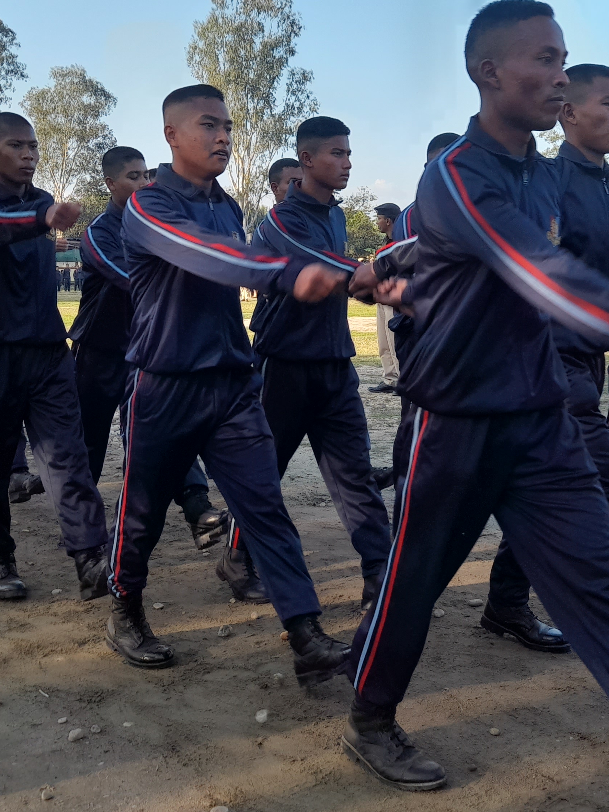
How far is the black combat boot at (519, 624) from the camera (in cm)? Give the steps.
Edge pixels: (483, 611), (570, 647)
Physical span ≈ 40.6 cm
Apparent span = sqrt((570 - 483)^2 + (647 - 611)^2) = 94 px
Focal length ≈ 990 px
Distance from the camera = focal length * physical span / apparent span = 990 * 40.6 / 94 = 427.6 cm
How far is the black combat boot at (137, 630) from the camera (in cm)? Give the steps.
Edge pixels: (113, 596), (153, 668)
Physical span ≈ 34.7 cm
Apparent span = sqrt((153 - 113)^2 + (668 - 596)^2) = 82 px
Distance from the camera = focal length * physical span / apparent span = 990 * 34.7 / 82 = 418.9 cm
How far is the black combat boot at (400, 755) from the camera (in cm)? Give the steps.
Edge pixels: (351, 710), (431, 790)
Physical span ≈ 36.3 cm
Apparent span = sqrt((431 - 351)^2 + (790 - 710)^2) = 113 px
Distance from the camera = focal length * physical span / apparent span = 990 * 36.3 / 113 = 318.0 cm
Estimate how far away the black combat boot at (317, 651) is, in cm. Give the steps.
Edge pixels: (300, 615), (316, 684)
Physical span ≈ 27.4 cm
Apparent span = sqrt((316 - 300)^2 + (684 - 615)^2) = 71 px
Distance from the camera = focal length * physical span / apparent span = 990 * 27.4 / 71 = 382.1 cm
